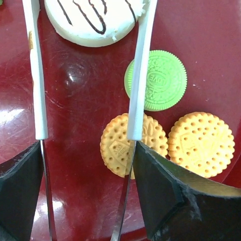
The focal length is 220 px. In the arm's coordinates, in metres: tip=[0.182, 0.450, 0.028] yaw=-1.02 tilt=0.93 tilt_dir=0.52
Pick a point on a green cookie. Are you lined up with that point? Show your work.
Green cookie: at (155, 80)
Where the gripper would land if it went straight down: (87, 144)
Error right in the picture ~ 0.049 m
Error up in the picture ~ 0.046 m
Picture right, in the arm's axes = (cos(yaw), sin(yaw)) = (cos(-1.02), sin(-1.02)) = (0.523, -0.852)
Picture up, in the arm's axes = (-sin(yaw), cos(yaw)) = (0.852, 0.523)
Move = error right * picture right + error up * picture up = 0.049 * (0.523, -0.852) + 0.046 * (0.852, 0.523) = (0.065, -0.018) m
Target = tip + move = (0.182, 0.450) + (0.065, -0.018) = (0.247, 0.432) m
Distance to move = sqrt(0.065**2 + (-0.018)**2) = 0.067 m
Lined up (within 0.02 m)? 0.067 >= 0.02, so no
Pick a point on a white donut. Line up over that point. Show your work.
White donut: at (94, 15)
Where the gripper would land if it went straight down: (87, 144)
Error right in the picture ~ 0.003 m
Error up in the picture ~ 0.084 m
Picture right, in the arm's axes = (cos(yaw), sin(yaw)) = (cos(-1.02), sin(-1.02)) = (0.523, -0.852)
Picture up, in the arm's axes = (-sin(yaw), cos(yaw)) = (0.852, 0.523)
Move = error right * picture right + error up * picture up = 0.003 * (0.523, -0.852) + 0.084 * (0.852, 0.523) = (0.073, 0.041) m
Target = tip + move = (0.182, 0.450) + (0.073, 0.041) = (0.255, 0.491) m
Distance to move = sqrt(0.073**2 + 0.041**2) = 0.084 m
Already lined up (within 0.02 m)? 0.084 >= 0.02, so no
